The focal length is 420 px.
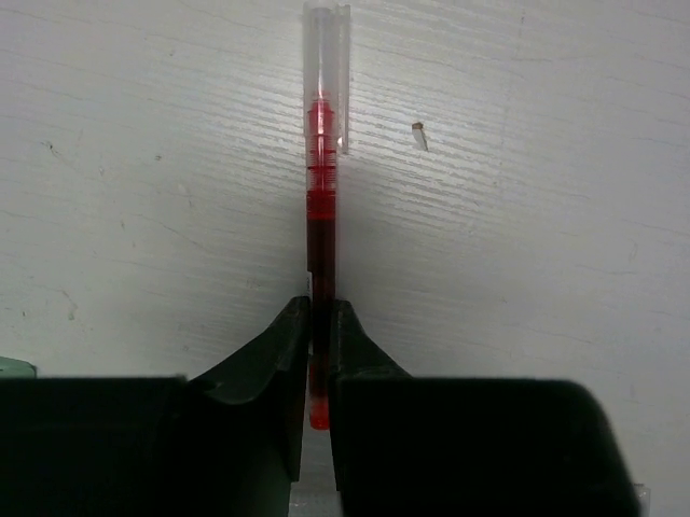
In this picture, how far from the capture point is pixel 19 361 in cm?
15.6

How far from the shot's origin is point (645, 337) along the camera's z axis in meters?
0.15

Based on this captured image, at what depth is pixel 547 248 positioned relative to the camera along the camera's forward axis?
0.15 metres

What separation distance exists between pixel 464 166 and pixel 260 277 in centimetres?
8.0

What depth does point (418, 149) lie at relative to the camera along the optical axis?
5.58 inches

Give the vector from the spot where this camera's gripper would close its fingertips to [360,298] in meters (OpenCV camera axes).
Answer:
(0.014, -0.004, 0.002)

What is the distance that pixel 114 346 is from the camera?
0.510 ft

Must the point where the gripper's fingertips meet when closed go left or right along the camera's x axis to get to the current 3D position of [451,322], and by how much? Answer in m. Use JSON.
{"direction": "right", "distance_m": 0.046}

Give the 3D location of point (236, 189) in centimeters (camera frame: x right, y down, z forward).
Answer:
(-3.4, -2.5, 14.5)

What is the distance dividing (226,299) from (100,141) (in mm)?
69

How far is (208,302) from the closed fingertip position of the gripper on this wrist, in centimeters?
4.1

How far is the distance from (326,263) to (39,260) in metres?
0.10

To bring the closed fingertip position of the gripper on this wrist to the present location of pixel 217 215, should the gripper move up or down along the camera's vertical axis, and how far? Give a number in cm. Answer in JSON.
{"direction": "up", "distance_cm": 3.3}

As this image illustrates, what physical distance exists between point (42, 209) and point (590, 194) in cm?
19.0

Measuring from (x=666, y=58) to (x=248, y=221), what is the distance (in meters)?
0.15

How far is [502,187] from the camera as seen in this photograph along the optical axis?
14.4 centimetres

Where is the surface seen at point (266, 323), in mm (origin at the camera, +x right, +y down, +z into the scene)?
(-25, 22, 153)

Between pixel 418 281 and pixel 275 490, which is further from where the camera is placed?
pixel 418 281

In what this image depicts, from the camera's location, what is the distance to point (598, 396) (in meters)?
0.16

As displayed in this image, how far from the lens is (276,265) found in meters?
0.15

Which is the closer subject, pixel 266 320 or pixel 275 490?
pixel 275 490

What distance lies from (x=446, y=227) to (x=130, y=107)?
0.11m

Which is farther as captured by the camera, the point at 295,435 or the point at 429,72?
the point at 429,72

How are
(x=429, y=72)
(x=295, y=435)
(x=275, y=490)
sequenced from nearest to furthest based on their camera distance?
(x=275, y=490)
(x=295, y=435)
(x=429, y=72)

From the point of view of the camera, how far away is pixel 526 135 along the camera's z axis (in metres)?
0.14

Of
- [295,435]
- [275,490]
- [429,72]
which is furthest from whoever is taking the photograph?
[429,72]

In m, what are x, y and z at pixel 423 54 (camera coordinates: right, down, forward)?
(0.028, -0.068, 0.137)
